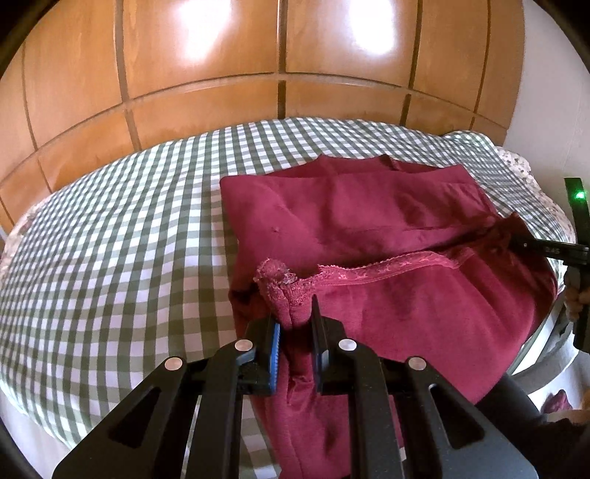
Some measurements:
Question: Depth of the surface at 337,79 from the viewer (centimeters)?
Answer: 46.3 centimeters.

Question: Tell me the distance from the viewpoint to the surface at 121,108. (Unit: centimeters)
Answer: 35.7 centimeters.

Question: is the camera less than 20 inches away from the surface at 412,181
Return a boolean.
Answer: True

